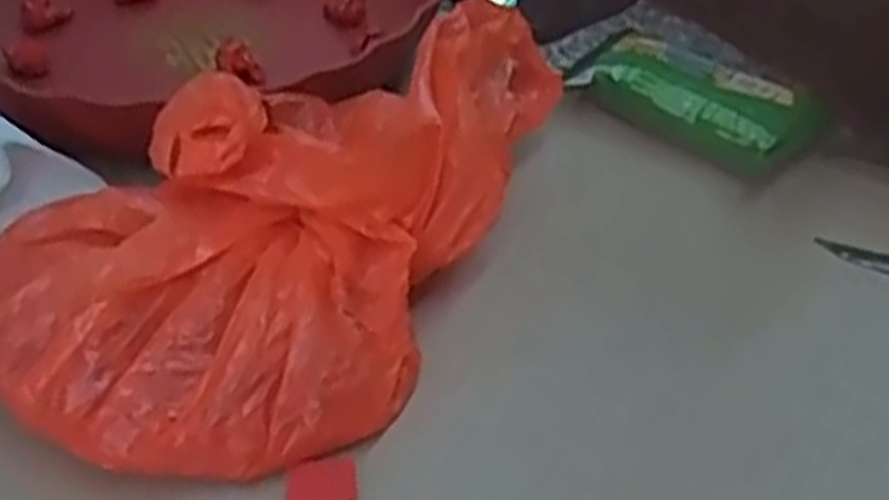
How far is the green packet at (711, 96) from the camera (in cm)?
47.6
